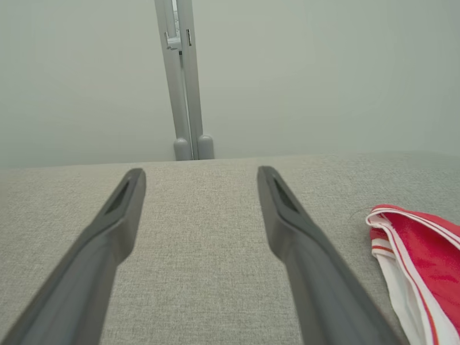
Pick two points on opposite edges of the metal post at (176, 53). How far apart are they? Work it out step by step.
Actual span ≈ 7.4 cm
Edge pixels: (163, 55), (196, 51)
Apparent span = √((196 − 163)² + (55 − 51)²) = 33 px
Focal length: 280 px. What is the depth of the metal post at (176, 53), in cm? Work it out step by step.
Distance from the camera = focal length × actual span ÷ apparent span = 280 × 7.4 ÷ 33 = 62.8 cm
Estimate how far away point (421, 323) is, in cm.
16.7
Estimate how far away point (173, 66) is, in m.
0.64
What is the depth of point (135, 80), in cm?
65.7
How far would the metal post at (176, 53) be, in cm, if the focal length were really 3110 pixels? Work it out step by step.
Distance from the camera = focal length × actual span ÷ apparent span = 3110 × 7.4 ÷ 33 = 697.4 cm
